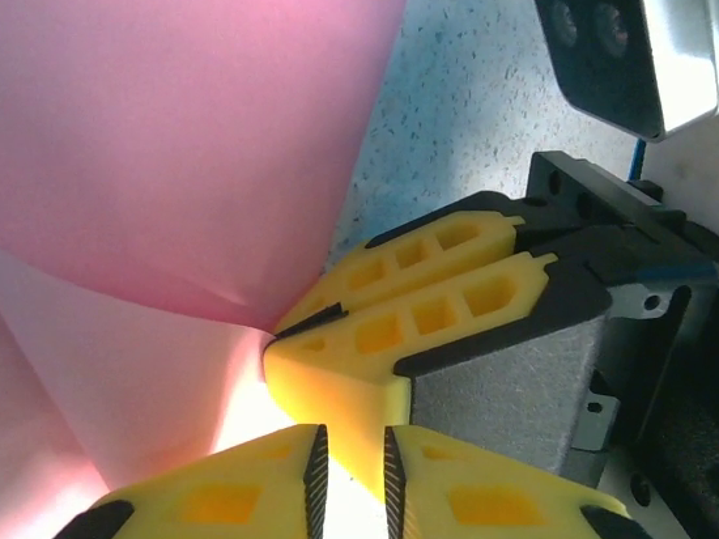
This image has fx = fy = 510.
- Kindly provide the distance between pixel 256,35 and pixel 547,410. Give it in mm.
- Just about 92 millimetres.
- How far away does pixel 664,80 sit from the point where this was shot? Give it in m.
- Roughly 0.084 metres from the viewpoint.
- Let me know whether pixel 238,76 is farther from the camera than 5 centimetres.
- yes
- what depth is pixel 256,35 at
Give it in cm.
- Depth: 10.0 centimetres.
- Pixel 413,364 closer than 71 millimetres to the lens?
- no
